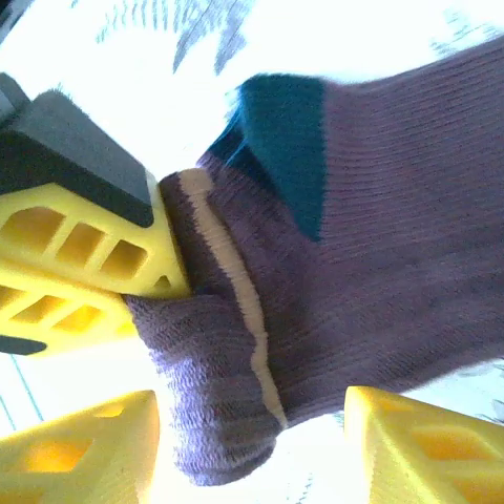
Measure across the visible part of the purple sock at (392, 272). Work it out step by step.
Real span ≈ 8.6 cm
Edges: (330, 82), (428, 381)
Apparent span = √((428 − 330)² + (381 − 82)²) = 315 px
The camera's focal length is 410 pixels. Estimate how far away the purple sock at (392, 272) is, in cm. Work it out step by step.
Distance from the camera = focal length × real span / apparent span = 410 × 8.6 / 315 = 11.2 cm
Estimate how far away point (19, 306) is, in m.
0.095
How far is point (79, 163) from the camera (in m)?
0.082
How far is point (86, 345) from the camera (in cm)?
11.4
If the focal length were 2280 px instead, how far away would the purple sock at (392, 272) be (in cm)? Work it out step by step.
Distance from the camera = focal length × real span / apparent span = 2280 × 8.6 / 315 = 62.2 cm
